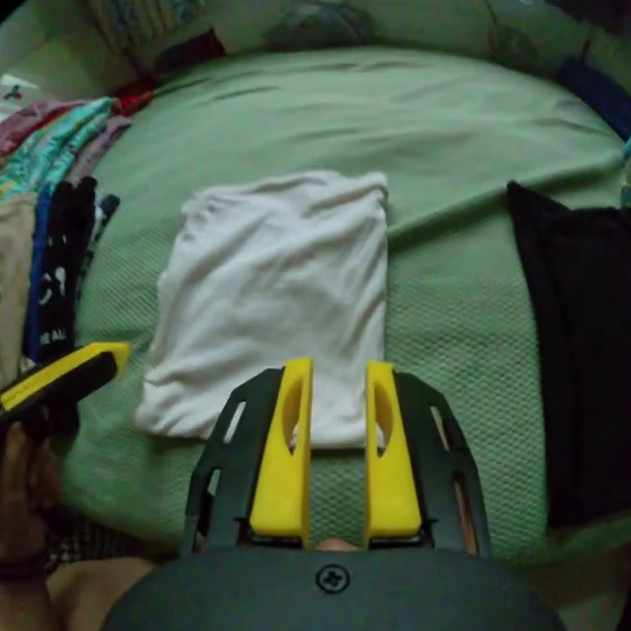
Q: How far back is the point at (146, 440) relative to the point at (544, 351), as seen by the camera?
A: about 1.5 inches
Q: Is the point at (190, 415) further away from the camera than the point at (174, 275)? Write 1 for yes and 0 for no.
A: 0
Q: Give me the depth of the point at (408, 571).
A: about 1.4 inches
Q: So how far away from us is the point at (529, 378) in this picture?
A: about 8.3 inches
